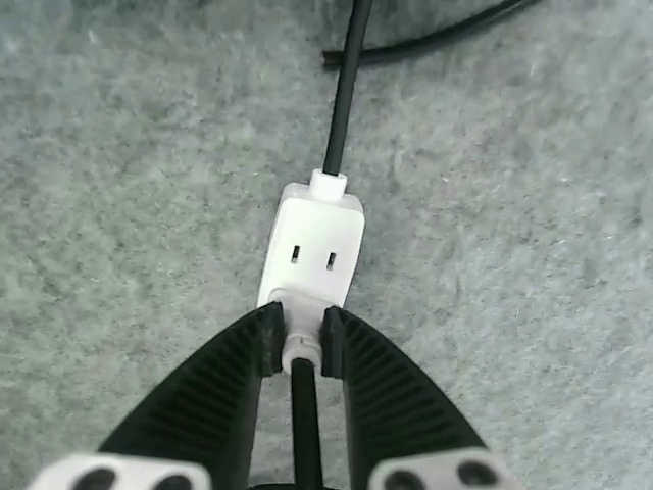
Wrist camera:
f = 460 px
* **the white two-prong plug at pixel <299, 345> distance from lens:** 120 millimetres.
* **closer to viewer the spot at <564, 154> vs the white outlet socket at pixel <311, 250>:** The white outlet socket at pixel <311, 250>.
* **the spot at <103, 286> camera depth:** 164 millimetres.
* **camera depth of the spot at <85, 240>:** 155 millimetres.
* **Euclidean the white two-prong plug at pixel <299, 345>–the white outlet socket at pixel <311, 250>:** 34 millimetres.
